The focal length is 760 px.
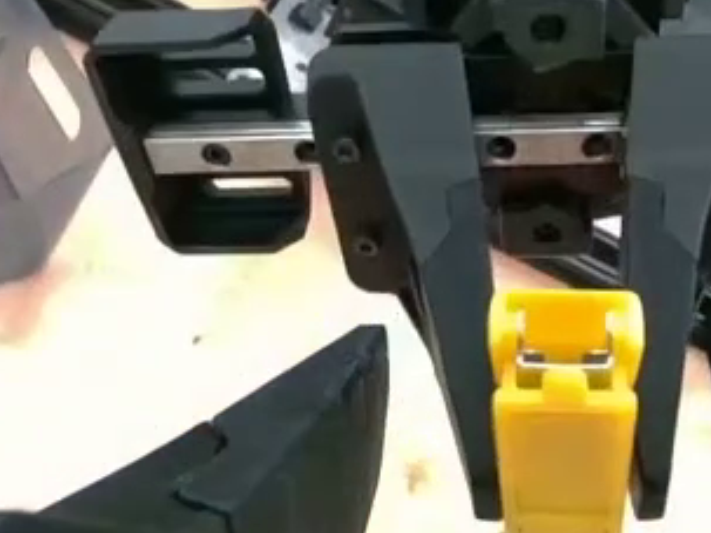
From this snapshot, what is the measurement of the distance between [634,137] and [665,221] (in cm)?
1.6

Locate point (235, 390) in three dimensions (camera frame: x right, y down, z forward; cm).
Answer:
(-5.5, 6.0, 39.1)

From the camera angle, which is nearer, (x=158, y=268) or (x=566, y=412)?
(x=566, y=412)

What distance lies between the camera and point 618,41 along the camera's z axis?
0.474ft

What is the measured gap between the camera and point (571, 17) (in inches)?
5.40

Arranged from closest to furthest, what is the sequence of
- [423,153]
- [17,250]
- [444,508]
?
[423,153], [17,250], [444,508]

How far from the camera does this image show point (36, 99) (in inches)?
15.74

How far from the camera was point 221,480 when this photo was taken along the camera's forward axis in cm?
6.7

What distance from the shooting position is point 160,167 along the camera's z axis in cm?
17.4

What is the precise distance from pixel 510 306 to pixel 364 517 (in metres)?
0.032

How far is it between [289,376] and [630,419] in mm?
39

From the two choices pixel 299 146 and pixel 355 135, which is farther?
pixel 299 146

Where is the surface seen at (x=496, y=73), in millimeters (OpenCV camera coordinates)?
(29, -39, 151)

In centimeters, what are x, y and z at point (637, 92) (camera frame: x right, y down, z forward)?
(4.8, -3.0, 12.3)

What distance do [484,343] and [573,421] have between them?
29 millimetres

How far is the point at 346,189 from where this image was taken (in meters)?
0.152

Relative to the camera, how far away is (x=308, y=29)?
61.6cm

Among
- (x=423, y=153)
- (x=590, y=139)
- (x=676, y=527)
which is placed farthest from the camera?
(x=676, y=527)

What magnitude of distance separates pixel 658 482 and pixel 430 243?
0.050 metres

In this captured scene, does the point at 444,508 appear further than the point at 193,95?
Yes

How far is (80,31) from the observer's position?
0.522 metres

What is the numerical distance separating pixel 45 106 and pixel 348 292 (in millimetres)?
188

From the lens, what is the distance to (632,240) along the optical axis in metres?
0.114
